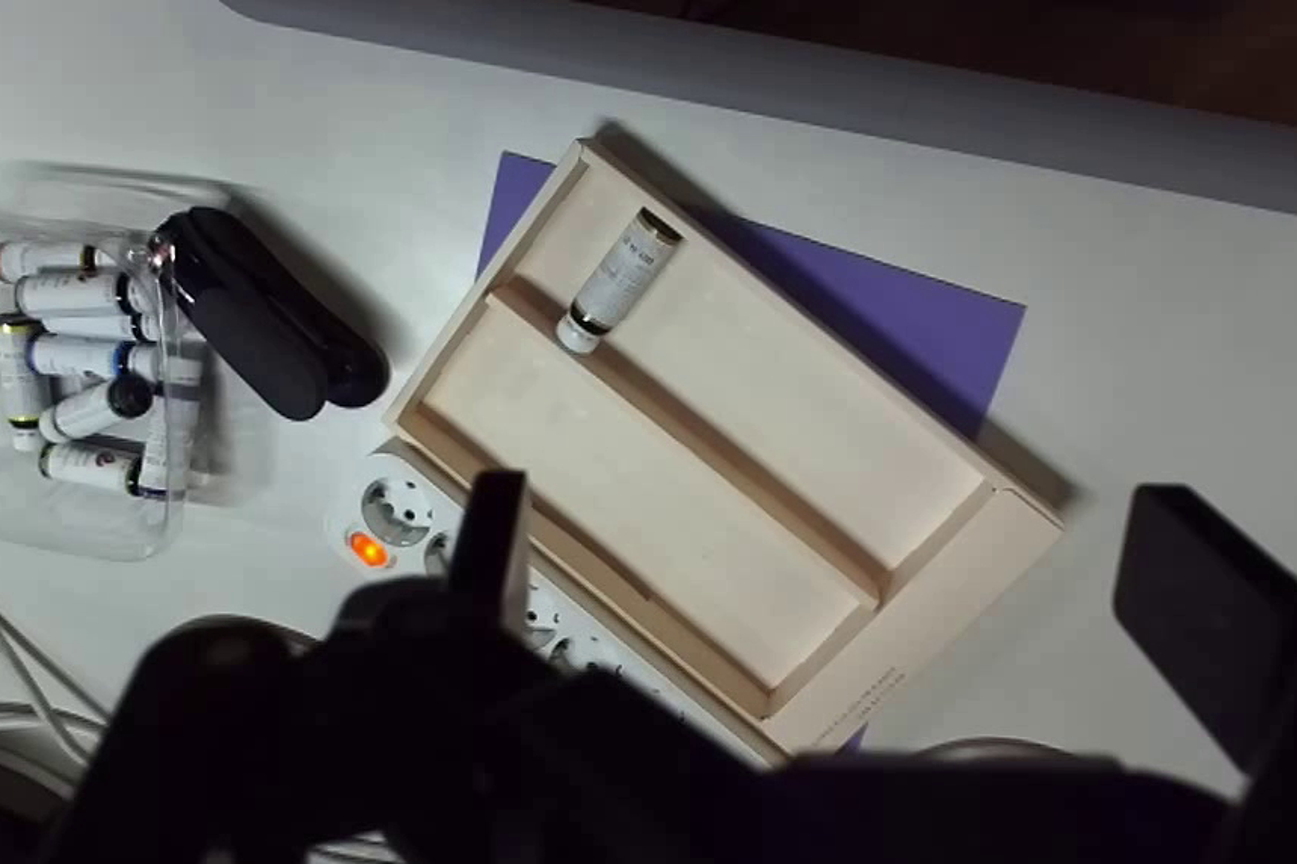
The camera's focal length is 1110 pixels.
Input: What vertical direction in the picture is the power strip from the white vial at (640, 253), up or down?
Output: down
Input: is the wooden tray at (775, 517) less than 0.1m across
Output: no
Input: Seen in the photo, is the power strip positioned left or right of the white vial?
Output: left
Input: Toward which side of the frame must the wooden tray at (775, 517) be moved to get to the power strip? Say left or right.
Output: left
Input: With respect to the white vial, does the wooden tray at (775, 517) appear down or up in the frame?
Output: down
